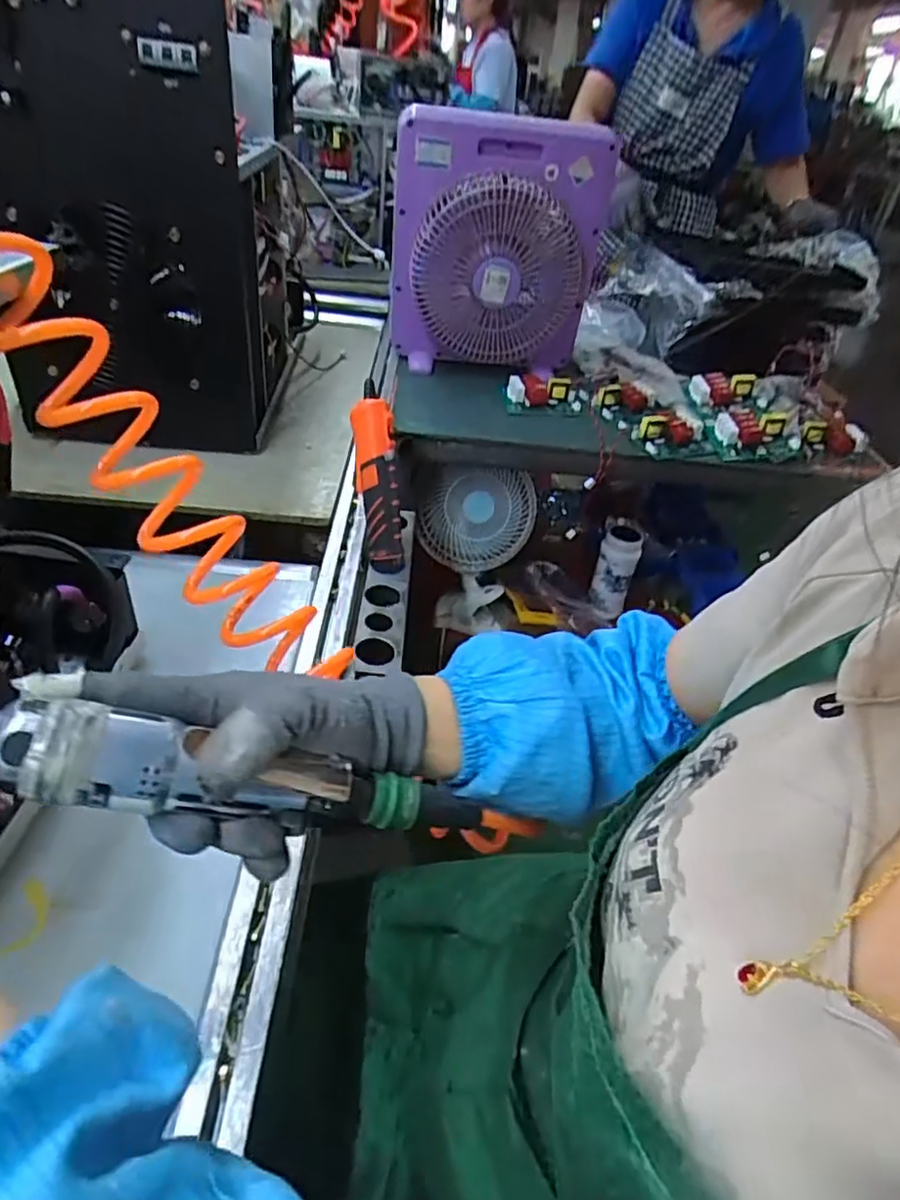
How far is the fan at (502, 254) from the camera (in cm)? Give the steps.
Opposite edges: (502, 113), (504, 367)
True size parallel to the image plane ≈ 39.1 cm
Size in the image = √((504 − 502)² + (367 − 113)²) = 254 px
Focal length ≈ 650 px
Distance from the camera = focal length × true size / size in the image = 650 × 39.1 / 254 = 100.1 cm
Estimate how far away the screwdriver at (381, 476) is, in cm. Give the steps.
Opposite edges: (367, 379), (386, 574)
True size parallel to the image plane ≈ 22.8 cm
Size in the image = √((386 − 367)² + (574 − 379)²) = 196 px
Distance from the camera = focal length × true size / size in the image = 650 × 22.8 / 196 = 75.6 cm
